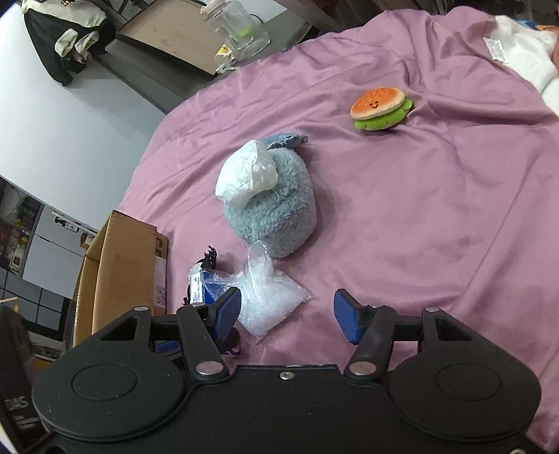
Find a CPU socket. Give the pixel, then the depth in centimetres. This image doesn't seem to have a CPU socket in it.
What distance separates the burger plush from the camera in centimetres? Reply in plain English. It's about 20.7 centimetres away.
